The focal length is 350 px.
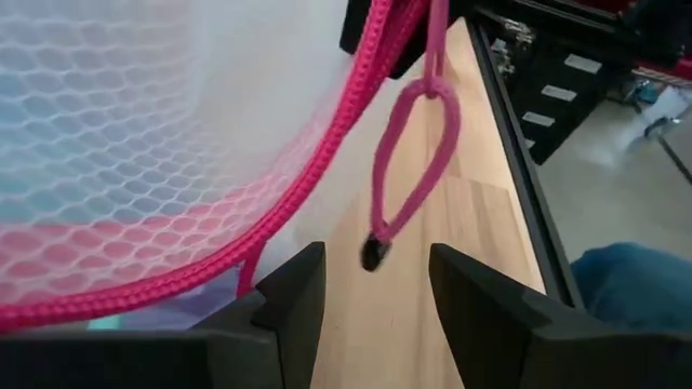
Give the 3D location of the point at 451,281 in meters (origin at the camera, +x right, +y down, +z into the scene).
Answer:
(0.026, 0.021, 0.088)

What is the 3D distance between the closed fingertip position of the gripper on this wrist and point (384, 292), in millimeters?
45

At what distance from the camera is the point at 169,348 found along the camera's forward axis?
0.034 meters

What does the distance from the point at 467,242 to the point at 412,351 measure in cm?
6.7

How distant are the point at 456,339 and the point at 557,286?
11.9 cm

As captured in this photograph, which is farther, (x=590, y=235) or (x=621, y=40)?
(x=590, y=235)

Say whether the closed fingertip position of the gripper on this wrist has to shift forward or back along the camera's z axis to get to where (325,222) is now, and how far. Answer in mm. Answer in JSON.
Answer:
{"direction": "forward", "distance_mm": 55}

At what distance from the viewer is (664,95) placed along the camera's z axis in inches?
97.54

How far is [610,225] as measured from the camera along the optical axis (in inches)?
61.91

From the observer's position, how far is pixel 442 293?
0.310ft

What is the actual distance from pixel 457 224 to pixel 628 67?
1.402ft

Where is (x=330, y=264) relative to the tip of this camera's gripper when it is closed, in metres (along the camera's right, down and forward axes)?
(-0.018, 0.010, 0.042)

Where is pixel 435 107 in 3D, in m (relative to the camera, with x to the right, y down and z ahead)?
(0.062, -0.065, 0.253)

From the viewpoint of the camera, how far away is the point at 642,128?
2351 mm

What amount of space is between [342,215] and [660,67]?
545mm

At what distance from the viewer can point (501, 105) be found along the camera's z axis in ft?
0.927

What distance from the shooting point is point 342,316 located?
13.8 cm

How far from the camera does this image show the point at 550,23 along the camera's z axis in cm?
42.1

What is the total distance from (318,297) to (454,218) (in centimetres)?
11.8

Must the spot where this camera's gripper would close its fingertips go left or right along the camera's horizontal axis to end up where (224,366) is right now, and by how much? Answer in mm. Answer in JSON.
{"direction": "left", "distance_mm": 24}

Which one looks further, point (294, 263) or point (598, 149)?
point (598, 149)

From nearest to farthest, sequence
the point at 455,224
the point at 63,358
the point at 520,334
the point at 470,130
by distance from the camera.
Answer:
the point at 63,358, the point at 520,334, the point at 455,224, the point at 470,130

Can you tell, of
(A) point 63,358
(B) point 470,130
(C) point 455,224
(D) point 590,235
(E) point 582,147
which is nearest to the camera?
(A) point 63,358

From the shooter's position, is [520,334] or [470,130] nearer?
[520,334]

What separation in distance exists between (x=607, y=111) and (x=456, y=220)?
2850 millimetres

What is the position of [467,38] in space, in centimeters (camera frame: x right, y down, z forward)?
(12.0, -16.1, 35.2)

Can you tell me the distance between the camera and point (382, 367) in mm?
129
